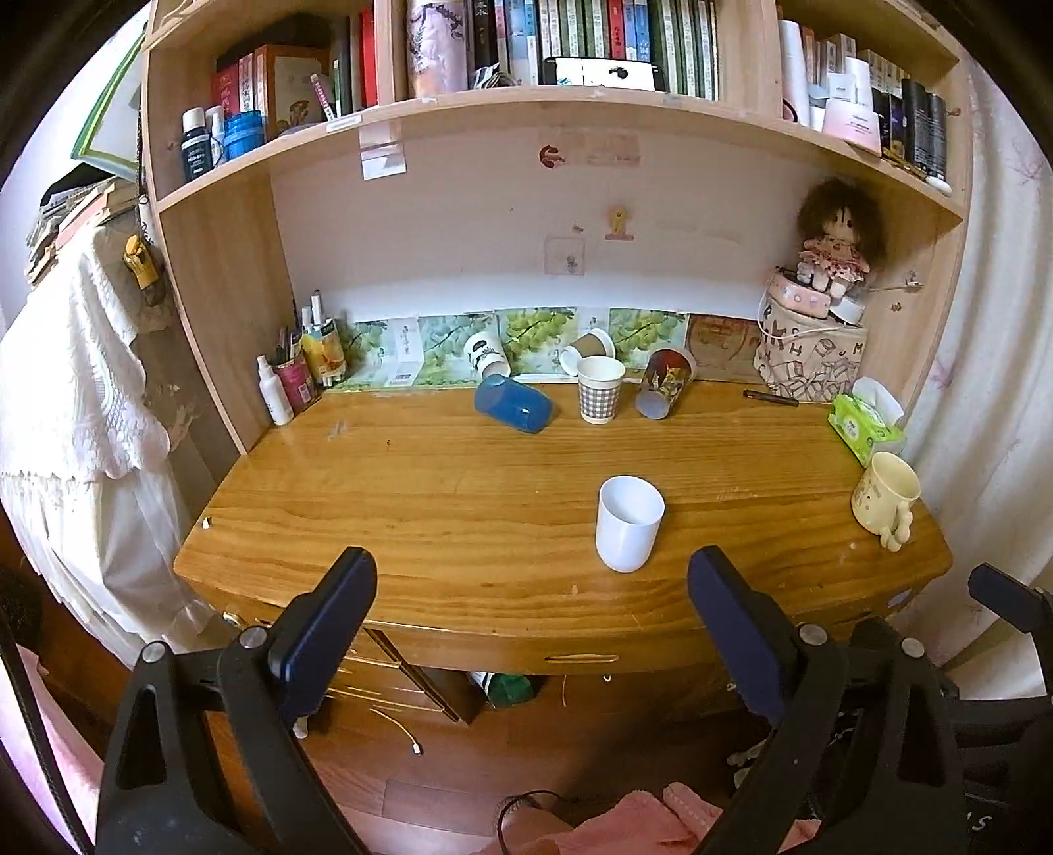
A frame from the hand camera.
What displacement of the white cup at <630, 503>, in camera-frame left/right, up/down and forward/back, would make it coincide with the doll at <839, 221>? Answer in metres. A rough figure will do.
right 0.42 / up 0.43 / forward 0.07
Is the white cup at <630, 503> to the right of the green tissue pack or to the left of it, in the image?
left
which way does the printed cup at <601, 375> need to move to get to the green tissue pack? left or right?
right
Toward the doll in the image: is the printed cup at <601, 375> moved up or down?
up
Is the printed cup at <601, 375> closer to the camera or farther from it than the white cup at <630, 503>?
farther
Relative to where the green tissue pack is in the frame, is the doll up or down?
up
